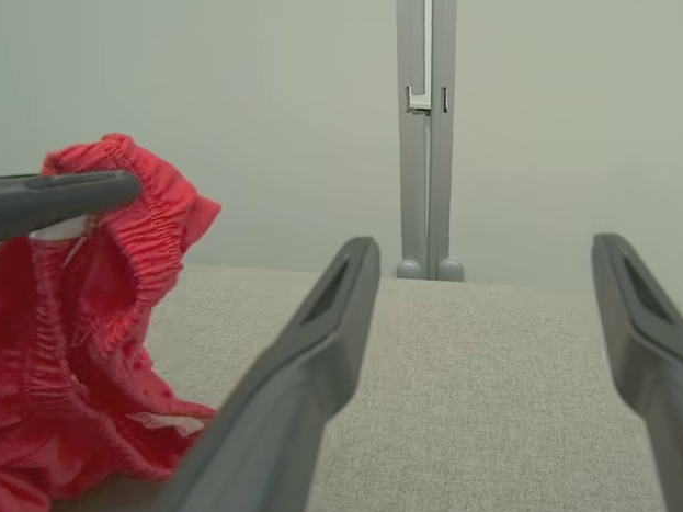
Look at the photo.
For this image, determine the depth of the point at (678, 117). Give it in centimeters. 58.4 centimeters
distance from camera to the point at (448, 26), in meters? 0.619 meters
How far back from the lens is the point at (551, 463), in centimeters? 27.9 centimeters
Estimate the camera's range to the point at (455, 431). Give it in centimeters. 30.4 centimeters
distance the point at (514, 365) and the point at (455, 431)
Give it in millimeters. 74 millimeters
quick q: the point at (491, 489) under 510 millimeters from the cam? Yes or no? Yes
